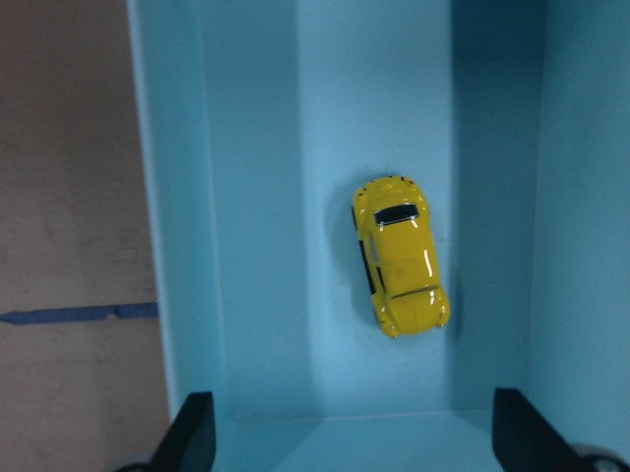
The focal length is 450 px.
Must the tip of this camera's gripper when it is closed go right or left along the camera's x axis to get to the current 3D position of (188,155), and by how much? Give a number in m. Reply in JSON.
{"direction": "left", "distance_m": 0.086}

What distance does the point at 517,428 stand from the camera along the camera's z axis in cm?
12.7

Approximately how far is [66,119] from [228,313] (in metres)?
0.162

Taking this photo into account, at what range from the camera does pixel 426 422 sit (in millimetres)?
327

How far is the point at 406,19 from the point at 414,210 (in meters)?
0.122

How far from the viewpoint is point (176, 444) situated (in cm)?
11.4

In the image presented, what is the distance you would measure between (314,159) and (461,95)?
10.4cm

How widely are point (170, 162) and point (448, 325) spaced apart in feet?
0.707

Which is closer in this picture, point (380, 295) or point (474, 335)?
point (380, 295)

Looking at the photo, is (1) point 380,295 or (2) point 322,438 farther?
(2) point 322,438

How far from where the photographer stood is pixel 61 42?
278mm

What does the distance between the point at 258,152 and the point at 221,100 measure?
0.039 metres

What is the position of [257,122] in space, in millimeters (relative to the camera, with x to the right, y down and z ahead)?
(-41, -71, 290)

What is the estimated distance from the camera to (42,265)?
302mm

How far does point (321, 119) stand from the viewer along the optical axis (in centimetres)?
29.3

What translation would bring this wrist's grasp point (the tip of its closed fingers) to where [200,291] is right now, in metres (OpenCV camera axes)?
(-0.083, -0.025, 0.112)

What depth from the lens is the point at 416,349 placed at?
0.325m

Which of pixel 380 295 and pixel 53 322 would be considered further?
pixel 53 322

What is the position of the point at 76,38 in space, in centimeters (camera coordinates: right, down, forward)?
(-15.0, -11.9, 27.8)

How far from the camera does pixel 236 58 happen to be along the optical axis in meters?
0.283

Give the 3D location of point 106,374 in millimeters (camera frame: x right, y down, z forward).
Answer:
(-150, 99, 318)

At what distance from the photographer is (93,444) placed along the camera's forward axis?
1.072ft

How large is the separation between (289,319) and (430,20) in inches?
8.48

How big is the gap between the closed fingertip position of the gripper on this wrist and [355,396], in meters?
0.179

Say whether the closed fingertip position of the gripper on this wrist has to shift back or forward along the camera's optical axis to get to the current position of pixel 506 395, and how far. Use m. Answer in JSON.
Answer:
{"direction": "back", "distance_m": 0.022}
